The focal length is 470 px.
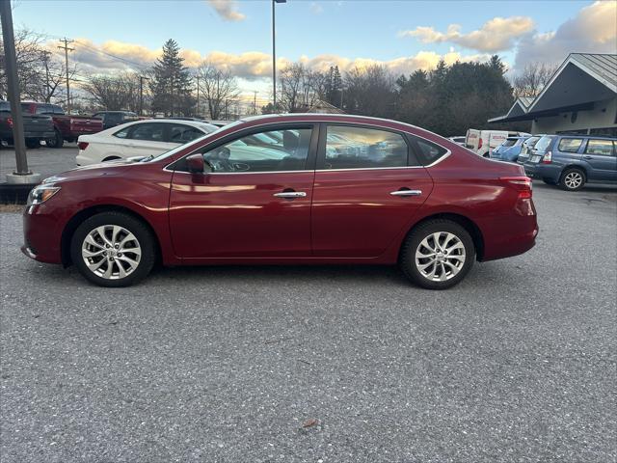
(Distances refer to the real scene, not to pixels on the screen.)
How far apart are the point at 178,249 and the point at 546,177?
13.6 meters

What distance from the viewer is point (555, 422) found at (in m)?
2.56

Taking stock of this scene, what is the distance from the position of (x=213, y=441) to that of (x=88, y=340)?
1477 millimetres

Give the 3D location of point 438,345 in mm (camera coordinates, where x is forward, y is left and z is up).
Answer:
(3379, -941, -829)

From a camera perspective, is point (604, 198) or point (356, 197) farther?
point (604, 198)

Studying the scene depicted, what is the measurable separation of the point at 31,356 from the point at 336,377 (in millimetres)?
1989

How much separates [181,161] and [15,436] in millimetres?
2554

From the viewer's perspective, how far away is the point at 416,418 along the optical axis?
255 centimetres

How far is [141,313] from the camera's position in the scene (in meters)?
3.73

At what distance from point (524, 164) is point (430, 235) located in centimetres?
1247

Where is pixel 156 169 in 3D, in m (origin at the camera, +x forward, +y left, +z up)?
(4.22, 1.38, 0.56)

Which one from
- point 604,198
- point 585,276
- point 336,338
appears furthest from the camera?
point 604,198

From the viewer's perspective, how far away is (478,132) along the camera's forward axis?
2873 cm

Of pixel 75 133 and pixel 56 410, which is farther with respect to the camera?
pixel 75 133

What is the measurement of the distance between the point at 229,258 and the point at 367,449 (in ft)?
7.85

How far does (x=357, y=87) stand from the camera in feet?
233

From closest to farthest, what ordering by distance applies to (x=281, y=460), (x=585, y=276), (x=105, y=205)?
(x=281, y=460)
(x=105, y=205)
(x=585, y=276)

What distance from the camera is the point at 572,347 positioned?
11.3 ft

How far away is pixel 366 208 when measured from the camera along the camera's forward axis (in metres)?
4.25

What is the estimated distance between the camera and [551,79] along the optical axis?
25844 mm

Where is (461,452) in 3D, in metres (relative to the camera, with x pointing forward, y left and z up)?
(2.30, -0.75, -1.09)

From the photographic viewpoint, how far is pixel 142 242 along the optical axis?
4180 mm
